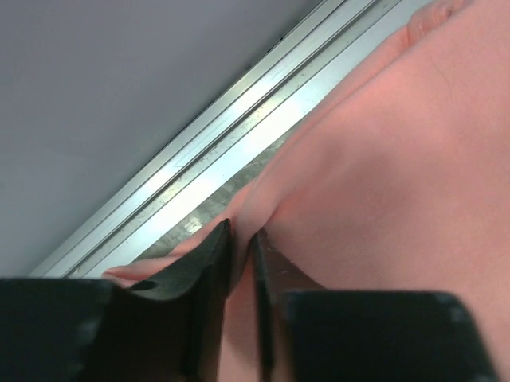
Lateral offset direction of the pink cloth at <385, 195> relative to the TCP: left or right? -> Right
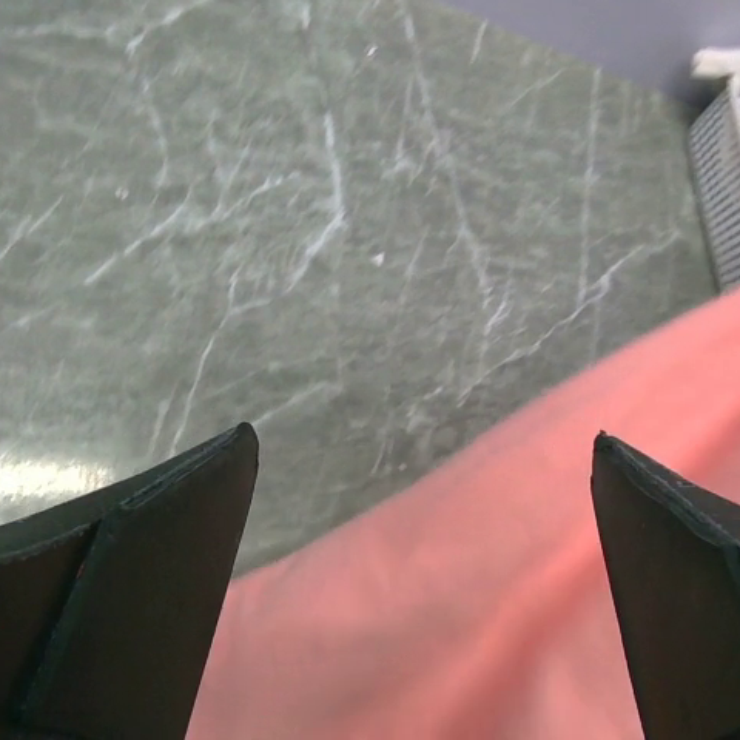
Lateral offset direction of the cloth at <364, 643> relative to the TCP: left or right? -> Left
